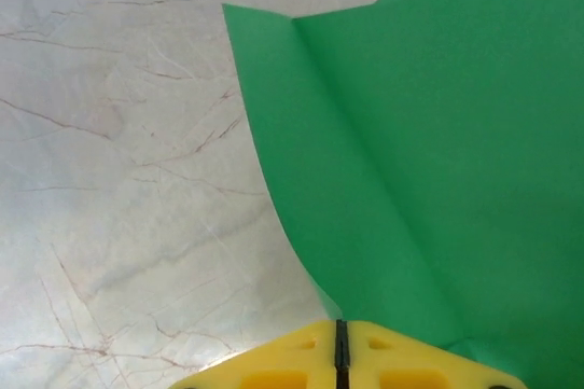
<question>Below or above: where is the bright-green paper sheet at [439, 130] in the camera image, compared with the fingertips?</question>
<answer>above</answer>
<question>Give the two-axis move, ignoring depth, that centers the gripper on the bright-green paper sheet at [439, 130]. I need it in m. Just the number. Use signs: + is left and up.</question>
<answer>-0.030, +0.029</answer>
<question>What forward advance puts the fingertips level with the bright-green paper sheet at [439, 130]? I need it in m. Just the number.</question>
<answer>0.057</answer>
